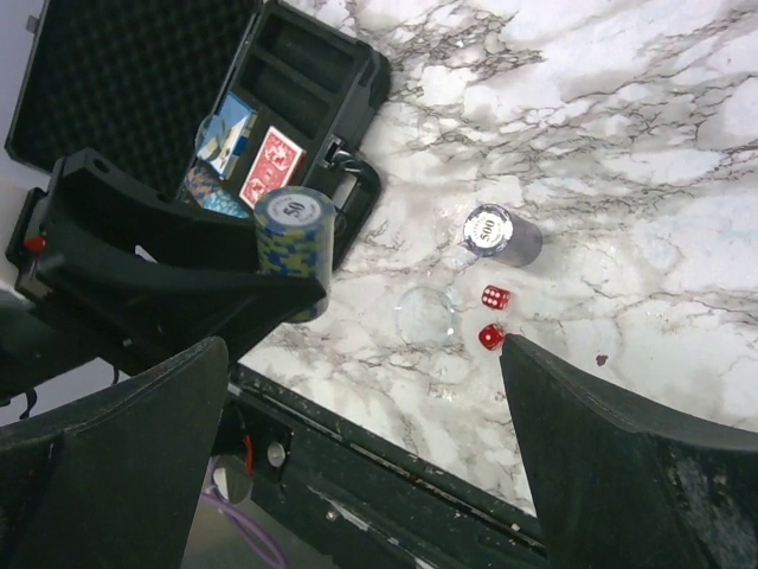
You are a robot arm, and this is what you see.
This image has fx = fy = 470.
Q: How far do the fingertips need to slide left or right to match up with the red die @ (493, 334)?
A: 0.100 m right
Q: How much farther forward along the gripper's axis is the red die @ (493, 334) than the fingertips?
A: 0.141 m
